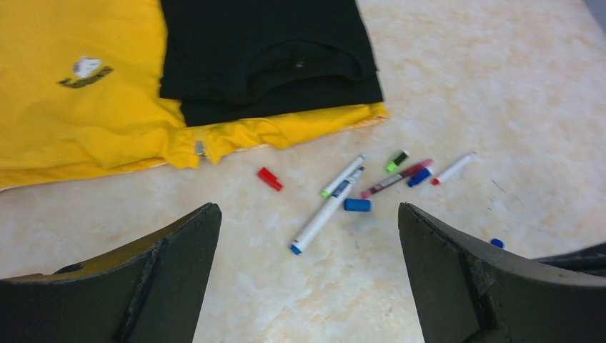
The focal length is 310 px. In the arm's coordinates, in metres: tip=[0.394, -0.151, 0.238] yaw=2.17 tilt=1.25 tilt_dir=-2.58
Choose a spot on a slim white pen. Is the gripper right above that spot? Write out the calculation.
Slim white pen: at (335, 200)
Where the gripper would land: (281, 259)
Offset right in the image ≈ 0.062 m
Offset up in the image ≈ 0.069 m
Image right, in the arm's axes = (cos(yaw), sin(yaw)) = (cos(2.17), sin(2.17)) = (-0.564, 0.826)
Image up, in the arm's axes = (-sin(yaw), cos(yaw)) = (-0.826, -0.564)
Move = offset right × image right + offset up × image up = 0.062 × (-0.564, 0.826) + 0.069 × (-0.826, -0.564) = (-0.092, 0.012) m
Goal = tip + move = (0.394, -0.151) + (-0.092, 0.012) = (0.302, -0.139) m
Length of the move = √((-0.092)² + 0.012²) = 0.093 m
Lined up (within 0.02 m)? 0.093 ≥ 0.02, so no
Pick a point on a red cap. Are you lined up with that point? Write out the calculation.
Red cap: at (266, 175)
Where the gripper would land: (281, 259)
Offset right in the image ≈ -0.022 m
Offset up in the image ≈ 0.095 m
Image right, in the arm's axes = (cos(yaw), sin(yaw)) = (cos(2.17), sin(2.17)) = (-0.564, 0.826)
Image up, in the arm's axes = (-sin(yaw), cos(yaw)) = (-0.826, -0.564)
Move = offset right × image right + offset up × image up = -0.022 × (-0.564, 0.826) + 0.095 × (-0.826, -0.564) = (-0.066, -0.072) m
Goal = tip + move = (0.394, -0.151) + (-0.066, -0.072) = (0.328, -0.223) m
Length of the move = √((-0.066)² + (-0.072)²) = 0.098 m
Lined up (within 0.02 m)? 0.098 ≥ 0.02, so no
